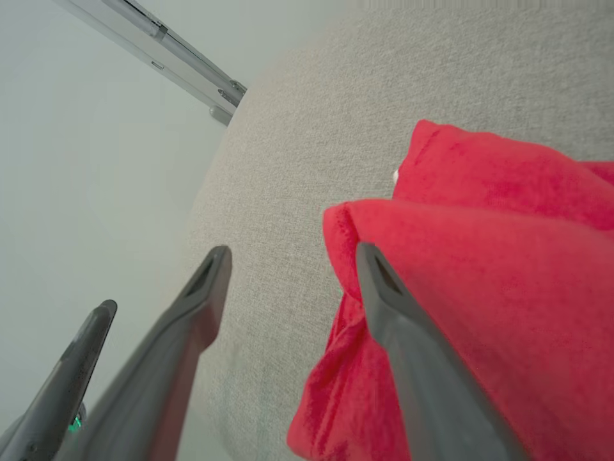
- How far into the scene is the spot at (221,128), counting from the camera?
- It's about 1.105 m away.
- Estimate the camera's range to the spot at (233,434).
- That's 0.252 m.
- The spot at (572,101) or the spot at (377,294): which one is farther away from the camera?
- The spot at (572,101) is the more distant one.
- For the spot at (559,200) and the spot at (181,319), whose distance to the camera is larger?
- The spot at (559,200), it's more distant.
- How far away does the spot at (180,334) sit from the point where this was shot?
- Estimated at 0.073 m.
